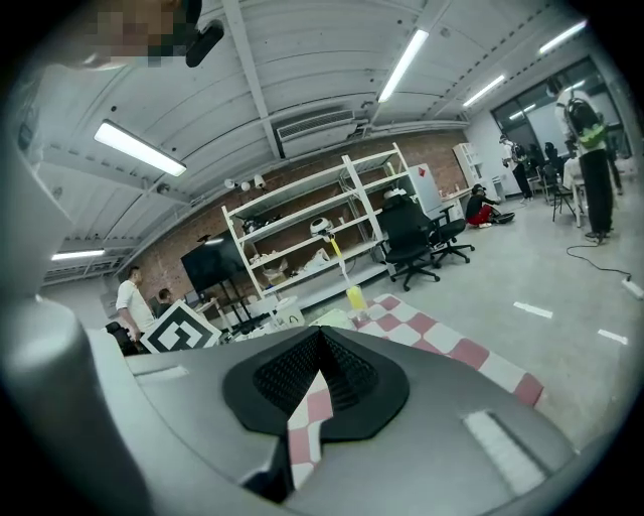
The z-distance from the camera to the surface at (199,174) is 203 centimeters.
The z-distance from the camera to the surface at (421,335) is 35 centimeters.
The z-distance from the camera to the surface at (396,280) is 200 centimeters.
